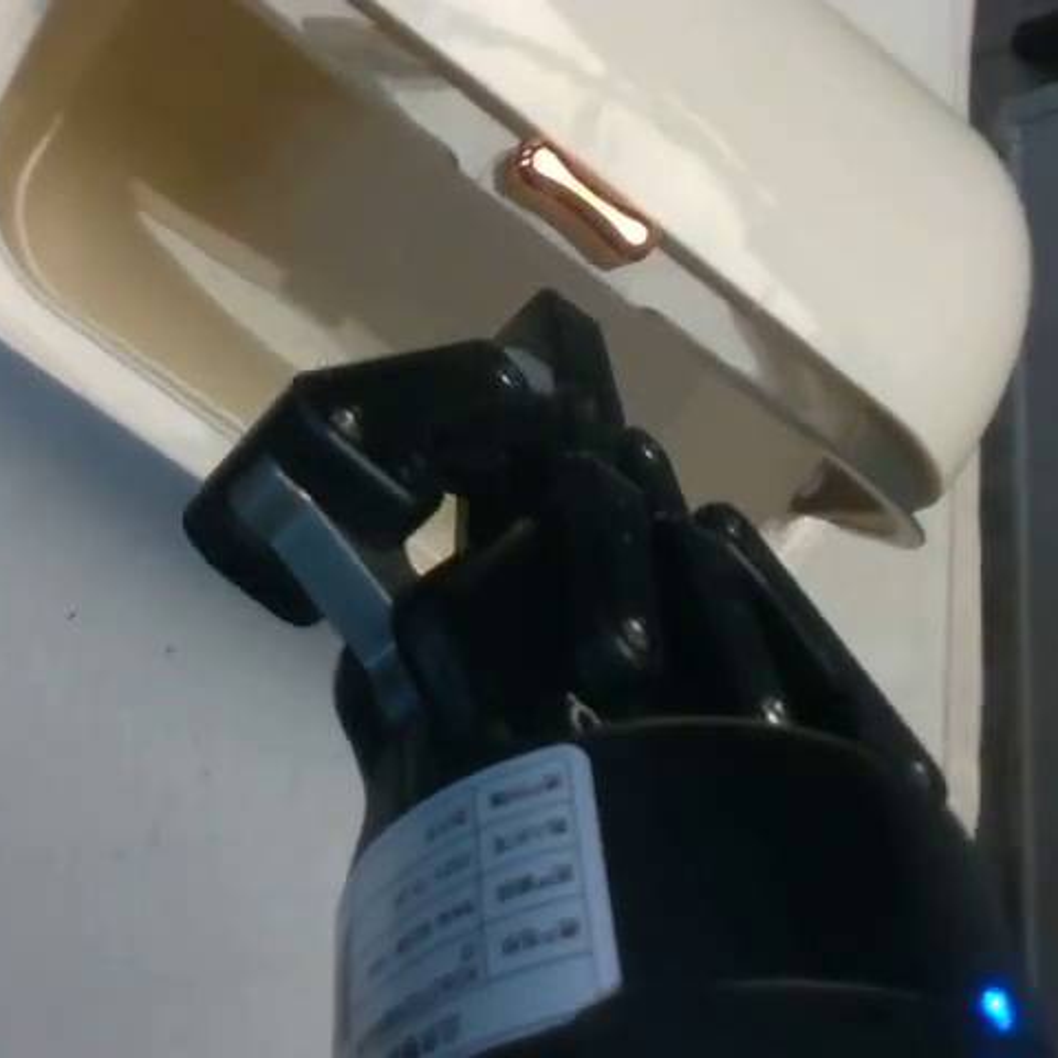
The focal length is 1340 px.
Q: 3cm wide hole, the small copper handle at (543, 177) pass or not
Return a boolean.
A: True
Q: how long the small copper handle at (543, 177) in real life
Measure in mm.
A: 43mm.
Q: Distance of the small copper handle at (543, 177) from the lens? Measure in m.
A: 0.342m.
